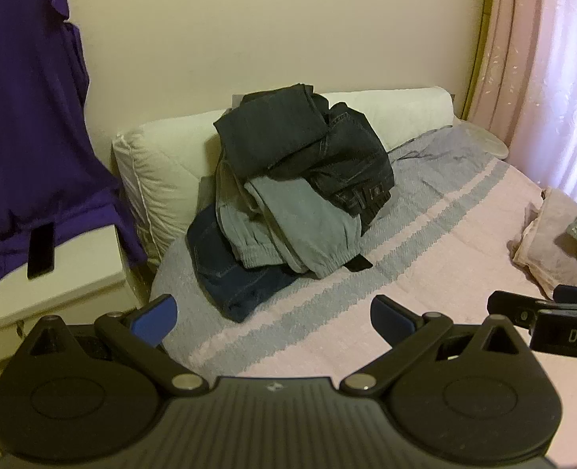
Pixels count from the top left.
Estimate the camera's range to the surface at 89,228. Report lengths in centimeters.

55.9 centimeters

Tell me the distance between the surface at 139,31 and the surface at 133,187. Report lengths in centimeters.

39.6 centimeters

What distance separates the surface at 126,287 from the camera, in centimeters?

52.4 centimeters

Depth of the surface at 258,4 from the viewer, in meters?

0.632 meters

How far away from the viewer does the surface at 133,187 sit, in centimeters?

63.7 centimeters

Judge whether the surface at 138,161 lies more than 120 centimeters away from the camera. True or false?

False

